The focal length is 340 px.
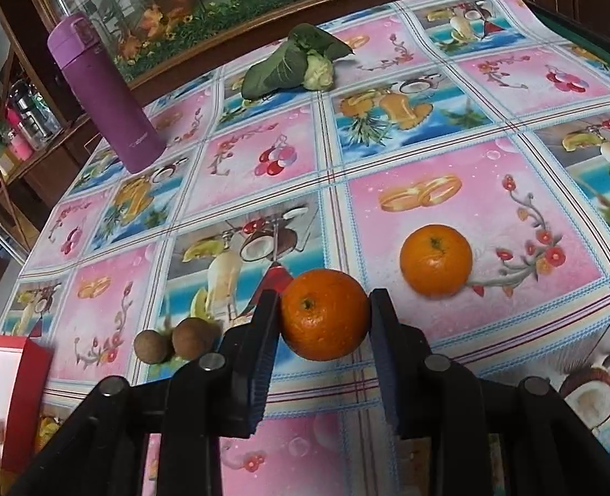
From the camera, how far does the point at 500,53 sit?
0.284m

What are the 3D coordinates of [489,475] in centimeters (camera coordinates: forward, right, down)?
(4.4, 3.2, 4.3)

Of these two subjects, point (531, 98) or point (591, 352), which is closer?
point (591, 352)

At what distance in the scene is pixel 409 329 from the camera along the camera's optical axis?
0.097m

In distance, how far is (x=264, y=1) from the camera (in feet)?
3.273

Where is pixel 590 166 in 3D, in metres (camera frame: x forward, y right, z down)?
(0.160, 0.190, -0.049)

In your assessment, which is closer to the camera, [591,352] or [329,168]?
[591,352]

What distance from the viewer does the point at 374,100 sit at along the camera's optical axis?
30.1 centimetres

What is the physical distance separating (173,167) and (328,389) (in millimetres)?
314

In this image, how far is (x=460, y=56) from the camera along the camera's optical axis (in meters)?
0.305

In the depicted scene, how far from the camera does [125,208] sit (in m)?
0.349

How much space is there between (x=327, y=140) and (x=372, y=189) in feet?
0.274

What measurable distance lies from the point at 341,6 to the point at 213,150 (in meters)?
0.952

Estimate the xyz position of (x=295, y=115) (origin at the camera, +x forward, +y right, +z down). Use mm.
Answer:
(334, -10, -137)

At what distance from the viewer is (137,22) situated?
99.5 centimetres

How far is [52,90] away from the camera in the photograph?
3.669 feet

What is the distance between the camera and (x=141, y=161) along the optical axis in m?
0.393

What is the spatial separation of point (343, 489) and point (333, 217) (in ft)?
0.526

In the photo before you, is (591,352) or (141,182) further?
(141,182)

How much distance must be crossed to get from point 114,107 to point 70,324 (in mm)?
256

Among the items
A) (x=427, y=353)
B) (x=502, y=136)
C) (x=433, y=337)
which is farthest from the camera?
(x=502, y=136)

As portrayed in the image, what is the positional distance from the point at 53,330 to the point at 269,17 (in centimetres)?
114.6

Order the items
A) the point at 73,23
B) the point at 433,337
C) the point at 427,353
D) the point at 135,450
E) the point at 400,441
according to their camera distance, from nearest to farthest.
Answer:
the point at 135,450 < the point at 427,353 < the point at 400,441 < the point at 433,337 < the point at 73,23
